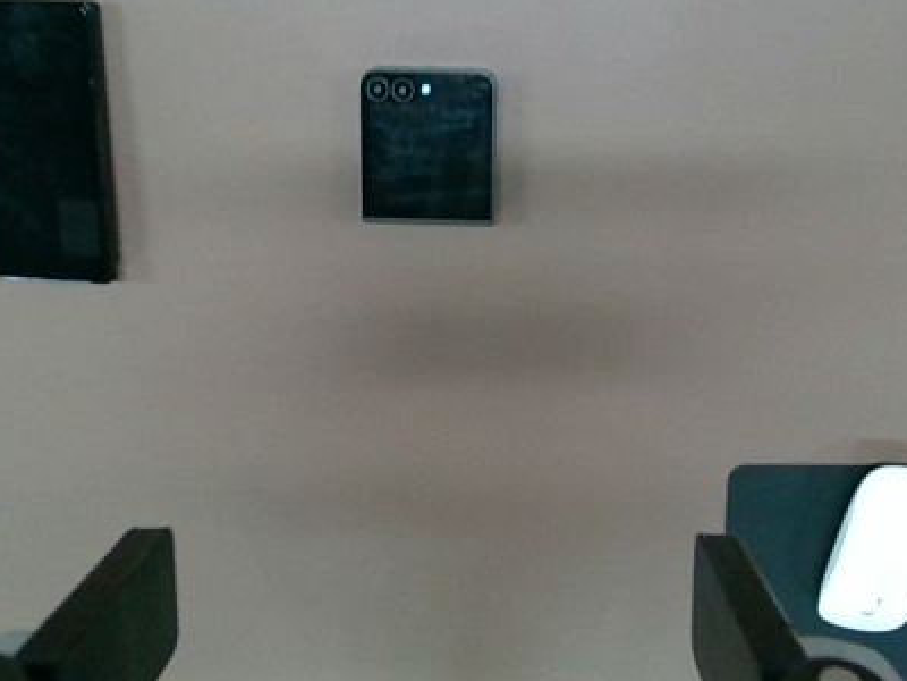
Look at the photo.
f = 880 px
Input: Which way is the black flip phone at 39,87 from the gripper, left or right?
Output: My answer: left.
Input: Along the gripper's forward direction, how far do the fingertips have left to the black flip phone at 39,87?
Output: That'd be 0.320 meters.
